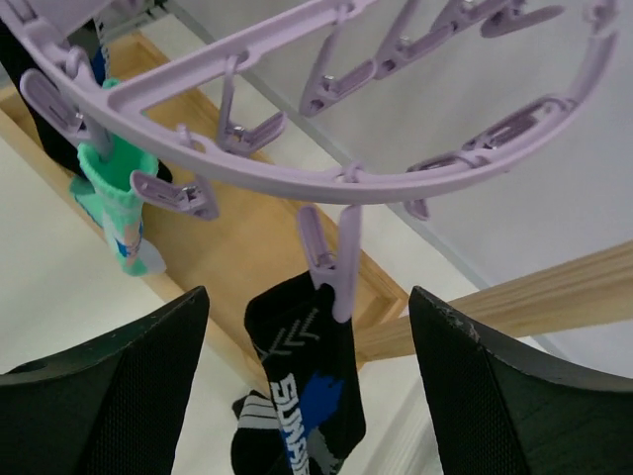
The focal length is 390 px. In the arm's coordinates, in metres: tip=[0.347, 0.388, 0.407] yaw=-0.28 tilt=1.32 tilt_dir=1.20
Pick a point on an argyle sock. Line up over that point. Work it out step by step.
Argyle sock: at (304, 346)
Where the gripper would land: (267, 324)
Gap right in the image: about 0.022 m
Gap up in the image: about -0.009 m
Image right, in the arm's axes = (cos(yaw), sin(yaw)) = (cos(-0.28), sin(-0.28)) = (0.961, -0.276)
Image up, in the arm's axes = (-sin(yaw), cos(yaw)) = (0.276, 0.961)
Move = gap right * image right + gap up * image up = 0.022 * (0.961, -0.276) + (-0.009) * (0.276, 0.961) = (0.019, -0.015) m
Goal = tip + move = (0.347, 0.388) + (0.019, -0.015) = (0.366, 0.373) m
Distance to move = sqrt(0.019^2 + (-0.015)^2) = 0.024 m
Already lined up (within 0.02 m)? 0.024 >= 0.02, so no
